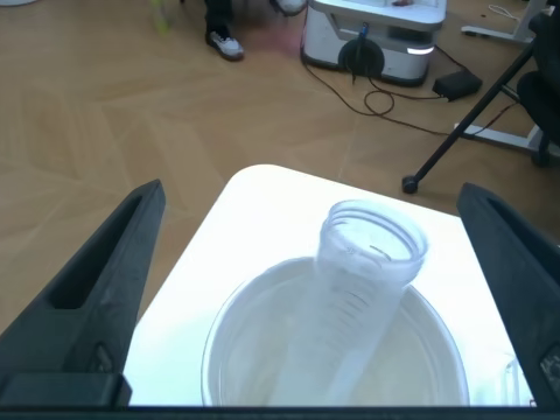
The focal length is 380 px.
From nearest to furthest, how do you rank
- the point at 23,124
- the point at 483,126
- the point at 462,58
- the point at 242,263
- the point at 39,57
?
the point at 242,263 < the point at 23,124 < the point at 483,126 < the point at 39,57 < the point at 462,58

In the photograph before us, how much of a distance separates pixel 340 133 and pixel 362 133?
3.40 inches

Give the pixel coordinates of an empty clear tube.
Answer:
(369, 280)

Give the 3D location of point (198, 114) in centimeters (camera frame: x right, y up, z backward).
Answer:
(-31.6, 37.1, -147.0)

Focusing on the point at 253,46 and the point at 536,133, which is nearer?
the point at 536,133

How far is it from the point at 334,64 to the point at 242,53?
0.426 metres

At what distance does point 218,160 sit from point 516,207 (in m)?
1.019

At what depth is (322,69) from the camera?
1.721 metres

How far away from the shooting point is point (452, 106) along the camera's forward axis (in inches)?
62.71

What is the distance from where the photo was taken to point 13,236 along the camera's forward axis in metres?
1.085

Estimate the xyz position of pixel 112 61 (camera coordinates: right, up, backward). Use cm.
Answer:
(-75.9, 67.5, -169.8)

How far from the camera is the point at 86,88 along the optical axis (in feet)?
5.112

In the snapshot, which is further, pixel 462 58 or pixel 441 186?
pixel 462 58

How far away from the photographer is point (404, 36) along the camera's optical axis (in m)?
1.548

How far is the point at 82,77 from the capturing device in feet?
5.273

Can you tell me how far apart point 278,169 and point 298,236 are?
0.212 feet

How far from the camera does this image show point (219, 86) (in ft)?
5.234

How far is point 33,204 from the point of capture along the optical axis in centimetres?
115.9
